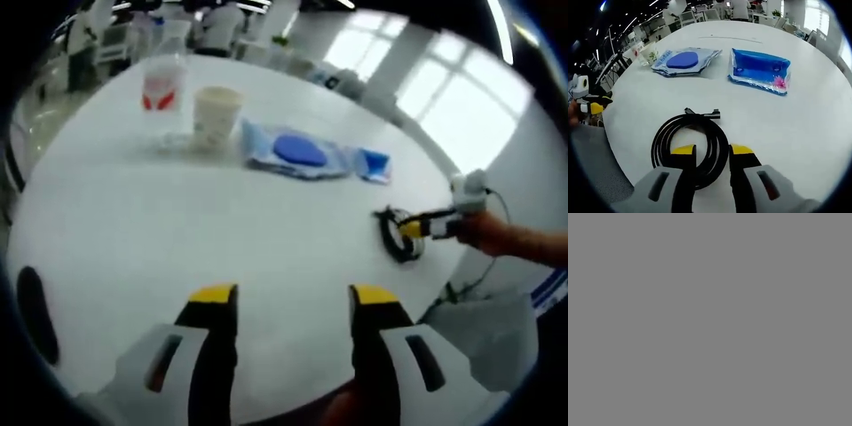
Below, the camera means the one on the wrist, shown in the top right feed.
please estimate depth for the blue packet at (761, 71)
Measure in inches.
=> ~6.6in
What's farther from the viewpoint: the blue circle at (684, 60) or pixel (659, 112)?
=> the blue circle at (684, 60)
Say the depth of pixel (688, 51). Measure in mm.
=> ~260mm
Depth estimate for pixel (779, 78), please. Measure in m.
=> ~0.154m
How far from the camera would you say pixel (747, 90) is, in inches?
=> ~6.4in
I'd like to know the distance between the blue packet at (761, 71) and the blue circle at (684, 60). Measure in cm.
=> ~19.4cm
